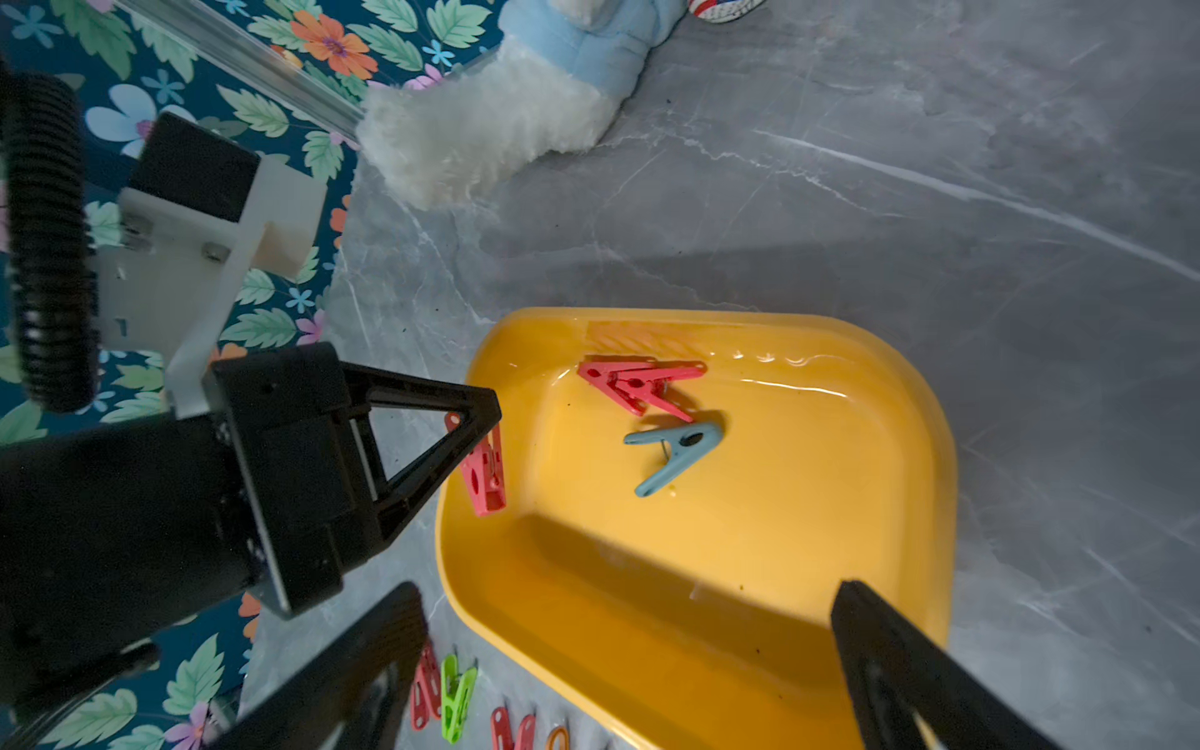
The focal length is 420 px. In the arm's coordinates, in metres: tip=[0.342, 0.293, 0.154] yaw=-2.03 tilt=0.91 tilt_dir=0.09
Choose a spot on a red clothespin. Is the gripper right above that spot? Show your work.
Red clothespin: at (485, 474)
Spot straight below the gripper: (777, 546)
Error right in the picture ~ -0.130 m
Error up in the picture ~ 0.031 m
Picture right, in the arm's axes = (cos(yaw), sin(yaw)) = (cos(-2.03), sin(-2.03)) = (-0.443, -0.896)
Picture up, in the arm's axes = (-sin(yaw), cos(yaw)) = (0.896, -0.443)
Move = error right * picture right + error up * picture up = -0.130 * (-0.443, -0.896) + 0.031 * (0.896, -0.443) = (0.085, 0.103) m
Target = tip + move = (0.342, 0.293) + (0.085, 0.103) = (0.427, 0.396) m
Length of the move = sqrt(0.085**2 + 0.103**2) = 0.134 m
Lined up (within 0.02 m)? 0.134 >= 0.02, so no
